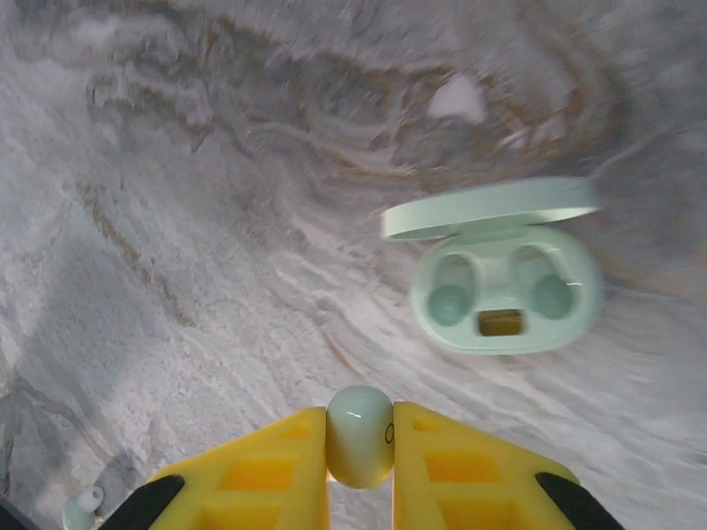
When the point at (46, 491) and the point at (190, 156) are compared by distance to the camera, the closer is the point at (190, 156).
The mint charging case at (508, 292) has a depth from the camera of 13.9 cm.
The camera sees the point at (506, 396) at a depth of 15.6 cm.
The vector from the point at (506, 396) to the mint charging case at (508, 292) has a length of 4.3 cm.
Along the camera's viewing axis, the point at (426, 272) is 15.0 cm out.
